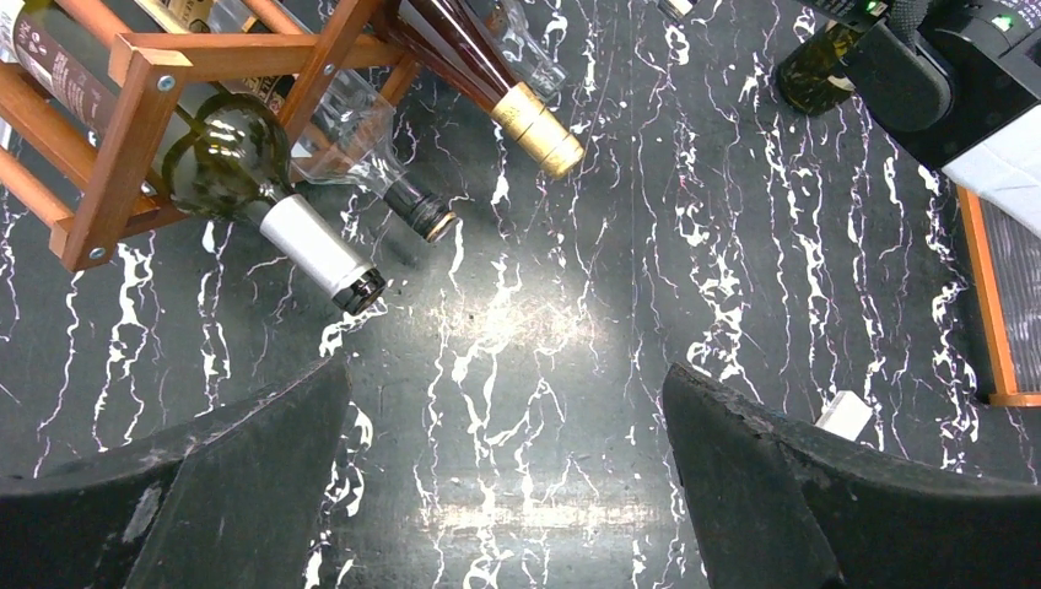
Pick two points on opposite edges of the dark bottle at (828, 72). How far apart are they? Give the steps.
Actual size ≈ 7.1 cm
Opposite edges: (803, 44), (850, 97)
Apparent size = √((850 − 803)² + (97 − 44)²) = 71 px
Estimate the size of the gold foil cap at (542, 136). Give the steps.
Actual size ≈ 6.1 cm
Opposite edges: (505, 96), (571, 167)
Apparent size = √((571 − 505)² + (167 − 96)²) = 97 px
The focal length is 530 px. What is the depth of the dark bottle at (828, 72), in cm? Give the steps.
Depth = focal length × actual size ÷ apparent size = 530 × 7.1 ÷ 71 = 53.0 cm
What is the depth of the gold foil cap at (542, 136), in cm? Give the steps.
Depth = focal length × actual size ÷ apparent size = 530 × 6.1 ÷ 97 = 33.3 cm
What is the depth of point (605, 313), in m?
0.477
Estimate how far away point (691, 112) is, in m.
0.531
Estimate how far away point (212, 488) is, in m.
0.081
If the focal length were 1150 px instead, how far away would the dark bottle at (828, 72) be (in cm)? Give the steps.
Depth = focal length × actual size ÷ apparent size = 1150 × 7.1 ÷ 71 = 115.0 cm
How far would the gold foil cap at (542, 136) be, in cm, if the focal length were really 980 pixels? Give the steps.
Depth = focal length × actual size ÷ apparent size = 980 × 6.1 ÷ 97 = 61.6 cm
